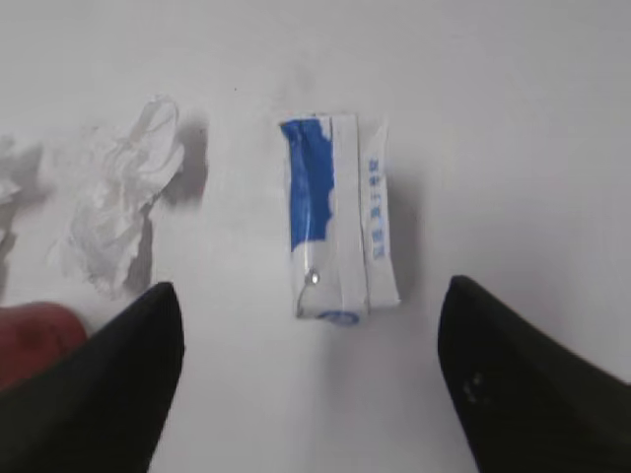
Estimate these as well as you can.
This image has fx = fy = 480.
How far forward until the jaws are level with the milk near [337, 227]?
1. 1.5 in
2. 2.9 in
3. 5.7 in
1
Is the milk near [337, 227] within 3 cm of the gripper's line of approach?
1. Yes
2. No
1
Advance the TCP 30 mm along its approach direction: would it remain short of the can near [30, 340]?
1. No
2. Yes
2
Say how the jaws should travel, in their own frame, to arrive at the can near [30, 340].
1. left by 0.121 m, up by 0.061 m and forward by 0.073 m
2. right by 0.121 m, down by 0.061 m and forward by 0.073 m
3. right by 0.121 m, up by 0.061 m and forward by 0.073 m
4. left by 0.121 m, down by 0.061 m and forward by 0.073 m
4
